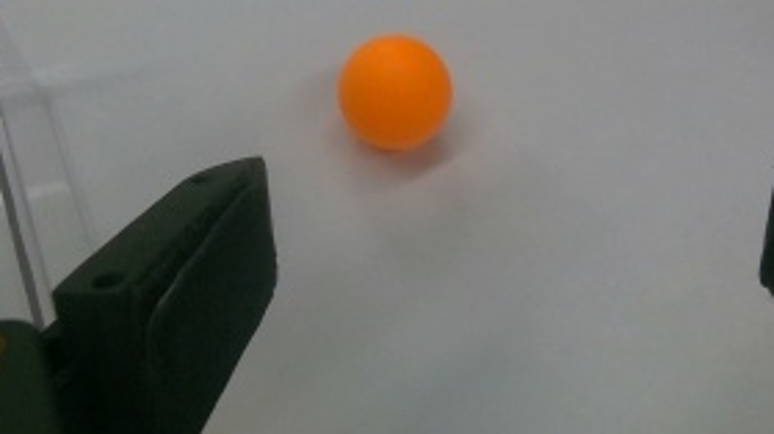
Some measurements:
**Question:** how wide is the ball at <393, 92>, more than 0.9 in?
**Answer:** yes

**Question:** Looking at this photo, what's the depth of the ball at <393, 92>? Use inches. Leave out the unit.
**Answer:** 7.7

